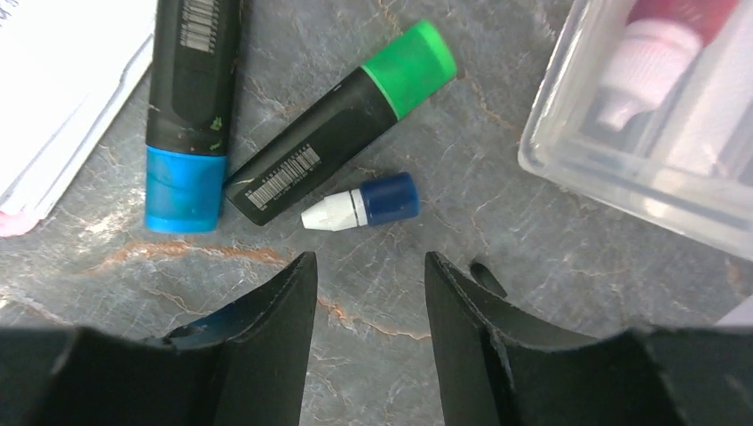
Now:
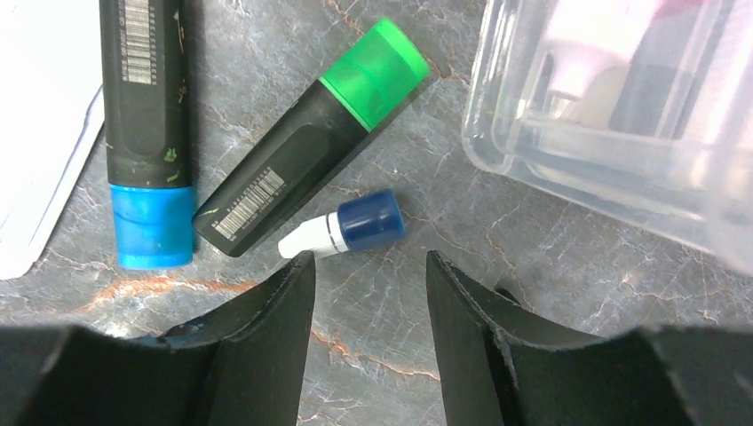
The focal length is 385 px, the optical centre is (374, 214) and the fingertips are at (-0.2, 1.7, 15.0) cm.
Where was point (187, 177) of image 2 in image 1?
[225, 146]
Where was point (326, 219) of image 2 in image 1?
[350, 195]
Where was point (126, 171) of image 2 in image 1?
[171, 136]
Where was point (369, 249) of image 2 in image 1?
[378, 225]
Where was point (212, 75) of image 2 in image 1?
[256, 48]
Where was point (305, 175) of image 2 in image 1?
[340, 154]
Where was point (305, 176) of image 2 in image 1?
[339, 155]
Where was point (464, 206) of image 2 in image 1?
[458, 191]
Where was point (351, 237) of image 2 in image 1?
[373, 213]
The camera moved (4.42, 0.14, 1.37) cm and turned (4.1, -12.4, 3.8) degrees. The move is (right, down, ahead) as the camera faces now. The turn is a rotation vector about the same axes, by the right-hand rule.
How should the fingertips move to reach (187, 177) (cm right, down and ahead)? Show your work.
Match in image 1: (225, 146)
Lens distortion: small
Corrected for the turn = (225, 146) rotated by (-4.1, 12.4, -3.8) degrees = (313, 184)
Disparity in x = 313 - 187 = 126 px
Pixels from centre = 313 - 374 = -61 px
Depth = (focal length · move right - pixels from centre · move ahead) / disparity = (385 · 4.42 - (-61) · 1.37) / 126 = (1701.7 - (-83.57)) / 126 = 1785.27 / 126 = 14.2 cm
Right of the camera = (x - centre x) · depth / focal length = (187 - 374) · 14.2 / 385 = -6.9 cm
Down from the camera = (y - centre y) · depth / focal length = (177 - 214) · 14.2 / 385 = -1.4 cm
Offset = (right, down, depth) - fingertips = (-6.9, -1.4, 14.2) - (-0.2, 1.7, 15.0) = (-6.7, -3.1, -0.8) cm
Between the fingers? no
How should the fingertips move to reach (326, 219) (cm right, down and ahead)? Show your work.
Match in image 1: (350, 195)
Lens distortion: small
Corrected for the turn = (350, 195) rotated by (-4.1, 12.4, -3.8) degrees = (433, 221)
Disparity in x = 433 - 326 = 107 px
Pixels from centre = 433 - 374 = 59 px
Depth = (focal length · move right - pixels from centre · move ahead) / disparity = (385 · 4.42 - 59 · 1.37) / 107 = (1701.7 - 80.83) / 107 = 1620.87 / 107 = 15.1 cm
Right of the camera = (x - centre x) · depth / focal length = (326 - 374) · 15.1 / 385 = -1.9 cm
Down from the camera = (y - centre y) · depth / focal length = (219 - 214) · 15.1 / 385 = 0.2 cm
Offset = (right, down, depth) - fingertips = (-1.9, 0.2, 15.1) - (-0.2, 1.7, 15.0) = (-1.7, -1.5, 0.1) cm
Between the fingers? maybe
